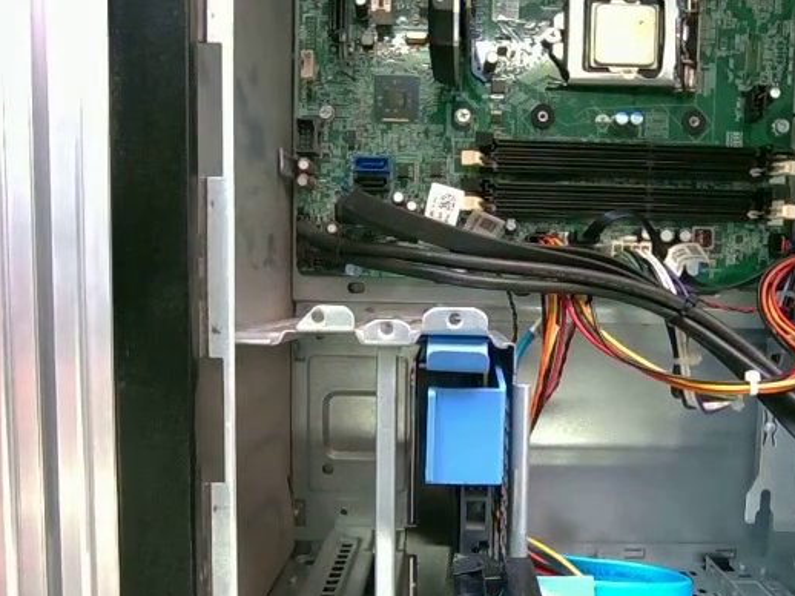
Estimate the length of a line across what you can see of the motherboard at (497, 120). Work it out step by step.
Real size ≈ 24.1 cm
Edges: (297, 119), (791, 123)
Apparent size = sqrt((791 - 297)^2 + (123 - 119)^2) = 494 px
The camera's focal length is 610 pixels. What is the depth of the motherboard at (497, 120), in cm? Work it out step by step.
Depth = focal length * real size / apparent size = 610 * 24.1 / 494 = 29.8 cm
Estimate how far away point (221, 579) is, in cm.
15.5
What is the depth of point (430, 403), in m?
0.16
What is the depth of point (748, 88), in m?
0.30
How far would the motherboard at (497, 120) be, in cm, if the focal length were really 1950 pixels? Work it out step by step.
Depth = focal length * real size / apparent size = 1950 * 24.1 / 494 = 95.1 cm
